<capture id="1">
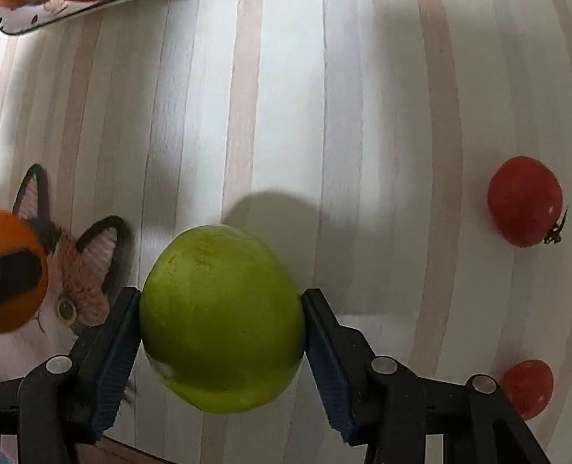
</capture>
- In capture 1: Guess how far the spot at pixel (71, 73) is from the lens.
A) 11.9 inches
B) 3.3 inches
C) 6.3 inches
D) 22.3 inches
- C
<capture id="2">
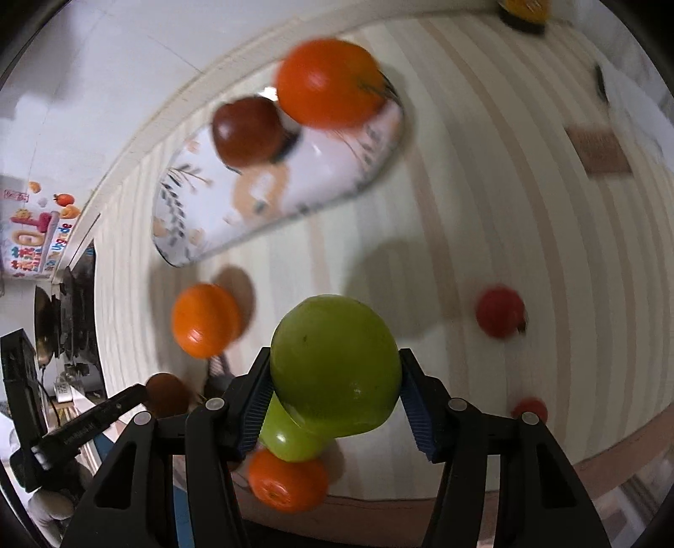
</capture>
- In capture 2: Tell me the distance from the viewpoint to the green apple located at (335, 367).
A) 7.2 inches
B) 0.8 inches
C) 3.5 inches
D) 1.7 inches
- C
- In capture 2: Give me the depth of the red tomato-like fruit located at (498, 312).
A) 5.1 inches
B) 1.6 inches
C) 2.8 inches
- A
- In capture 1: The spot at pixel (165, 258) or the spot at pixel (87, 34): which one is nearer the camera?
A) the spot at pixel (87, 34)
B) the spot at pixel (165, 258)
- B
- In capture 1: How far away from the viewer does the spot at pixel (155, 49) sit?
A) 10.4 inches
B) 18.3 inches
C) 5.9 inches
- C
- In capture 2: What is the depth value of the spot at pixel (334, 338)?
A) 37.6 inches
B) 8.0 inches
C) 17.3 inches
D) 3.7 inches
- D
